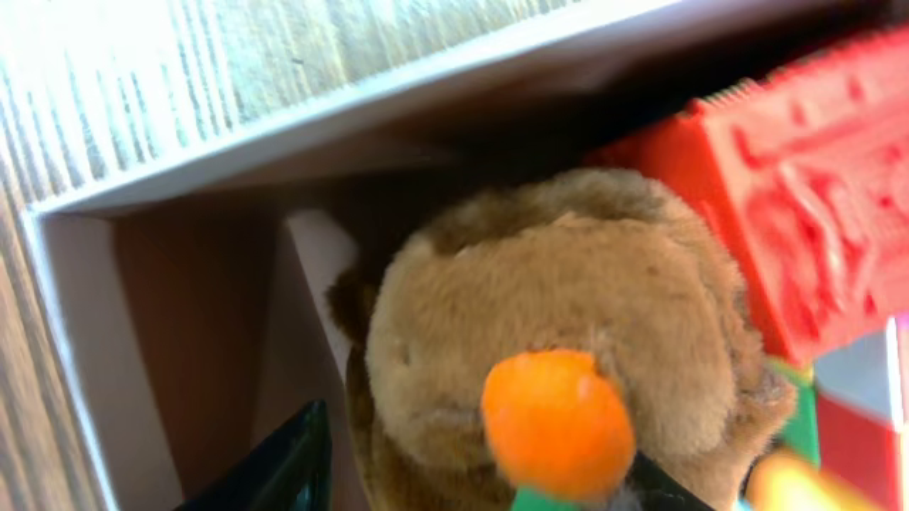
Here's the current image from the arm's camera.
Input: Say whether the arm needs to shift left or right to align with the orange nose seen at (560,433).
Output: right
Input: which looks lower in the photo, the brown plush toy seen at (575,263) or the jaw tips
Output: the jaw tips
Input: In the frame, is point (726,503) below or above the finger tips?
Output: below
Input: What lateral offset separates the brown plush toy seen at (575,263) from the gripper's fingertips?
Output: right 0.8 inches
